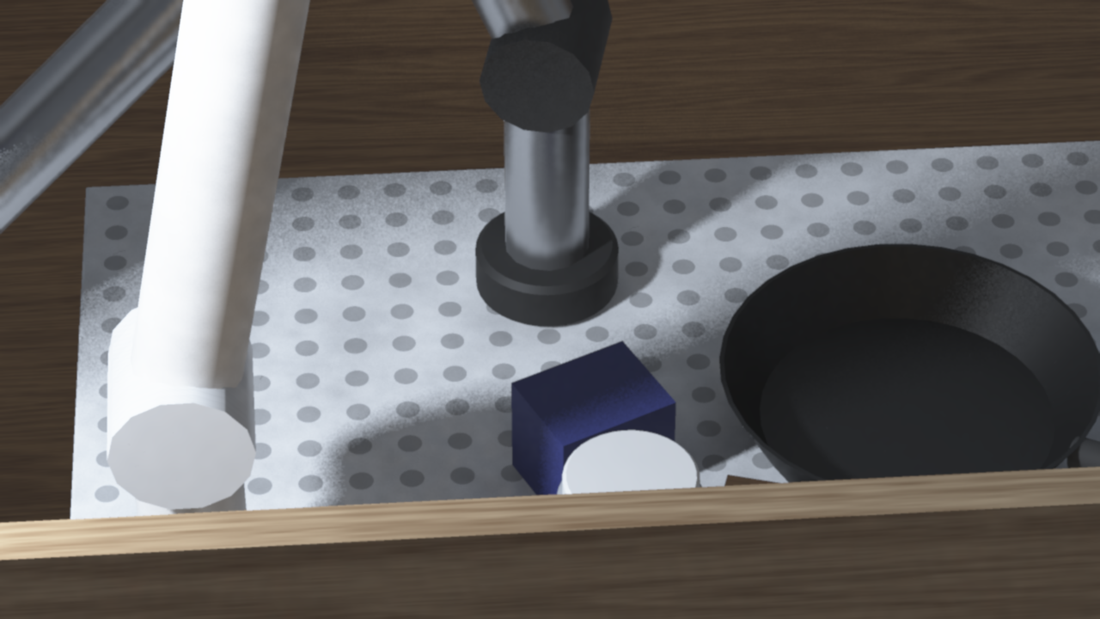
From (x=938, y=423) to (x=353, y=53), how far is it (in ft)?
5.476

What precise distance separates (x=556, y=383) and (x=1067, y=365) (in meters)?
0.333

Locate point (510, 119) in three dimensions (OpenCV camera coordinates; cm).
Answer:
(-2.5, -11.8, 213.0)

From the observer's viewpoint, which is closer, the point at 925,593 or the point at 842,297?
the point at 925,593

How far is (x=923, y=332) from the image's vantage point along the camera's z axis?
2.223 meters

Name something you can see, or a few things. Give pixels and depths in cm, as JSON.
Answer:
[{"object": "pan", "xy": [910, 368], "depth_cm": 219.7}]

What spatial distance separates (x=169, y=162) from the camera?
5.865 feet

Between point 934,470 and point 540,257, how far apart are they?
0.293m

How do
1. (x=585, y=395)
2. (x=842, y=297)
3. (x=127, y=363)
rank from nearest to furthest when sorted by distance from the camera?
1. (x=127, y=363)
2. (x=585, y=395)
3. (x=842, y=297)

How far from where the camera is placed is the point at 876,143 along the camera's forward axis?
3.607m

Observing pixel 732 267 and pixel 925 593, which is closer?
pixel 925 593

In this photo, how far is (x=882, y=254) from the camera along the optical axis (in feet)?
7.300

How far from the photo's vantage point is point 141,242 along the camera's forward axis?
2298 mm

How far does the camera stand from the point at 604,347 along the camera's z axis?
211.4 cm

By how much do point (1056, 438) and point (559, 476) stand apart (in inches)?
12.61

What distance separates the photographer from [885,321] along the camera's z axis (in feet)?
7.319

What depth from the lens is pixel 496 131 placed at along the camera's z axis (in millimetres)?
3623

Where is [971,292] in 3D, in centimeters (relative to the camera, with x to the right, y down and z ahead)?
(27.3, -1.1, 222.0)
